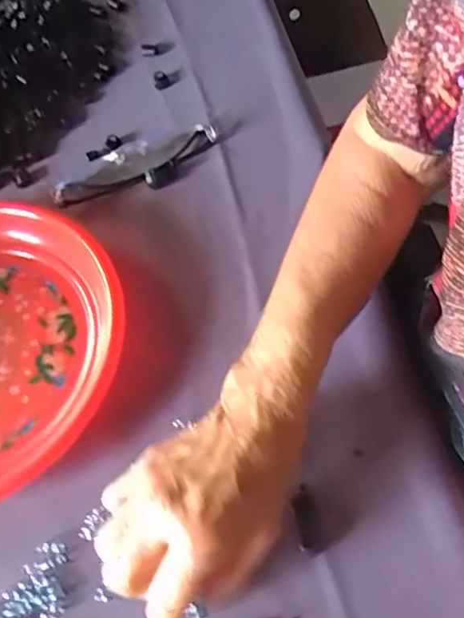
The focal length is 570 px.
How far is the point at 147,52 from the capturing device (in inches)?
21.93

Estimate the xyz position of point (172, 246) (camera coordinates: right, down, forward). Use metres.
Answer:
(-0.043, -0.045, 0.443)

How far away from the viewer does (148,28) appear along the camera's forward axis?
576 mm

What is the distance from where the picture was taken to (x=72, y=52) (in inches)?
21.76

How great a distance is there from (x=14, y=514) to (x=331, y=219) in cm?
26.1

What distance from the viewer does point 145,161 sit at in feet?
1.591

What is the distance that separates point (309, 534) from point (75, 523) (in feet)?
0.463

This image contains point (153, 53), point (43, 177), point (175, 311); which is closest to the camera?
point (175, 311)

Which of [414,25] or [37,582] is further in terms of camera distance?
[37,582]

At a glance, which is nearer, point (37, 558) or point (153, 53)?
point (37, 558)

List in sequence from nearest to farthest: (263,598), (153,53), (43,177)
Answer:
1. (263,598)
2. (43,177)
3. (153,53)

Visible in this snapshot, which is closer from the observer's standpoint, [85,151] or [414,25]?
[414,25]

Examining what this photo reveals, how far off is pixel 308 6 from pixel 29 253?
876 millimetres

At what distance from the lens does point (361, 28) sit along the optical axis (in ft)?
3.833

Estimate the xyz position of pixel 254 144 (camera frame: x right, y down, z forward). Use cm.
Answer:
(2.1, -13.5, 49.4)

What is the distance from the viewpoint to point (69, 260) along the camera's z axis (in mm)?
425

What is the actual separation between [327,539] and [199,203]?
27.3 centimetres

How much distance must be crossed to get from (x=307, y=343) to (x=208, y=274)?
15.1 centimetres

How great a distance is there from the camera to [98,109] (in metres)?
0.535

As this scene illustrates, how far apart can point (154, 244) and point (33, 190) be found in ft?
0.406

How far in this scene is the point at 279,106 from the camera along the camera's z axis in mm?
510

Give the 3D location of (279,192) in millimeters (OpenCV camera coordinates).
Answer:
(40, -92, 473)

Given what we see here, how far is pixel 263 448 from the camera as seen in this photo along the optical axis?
0.276 m
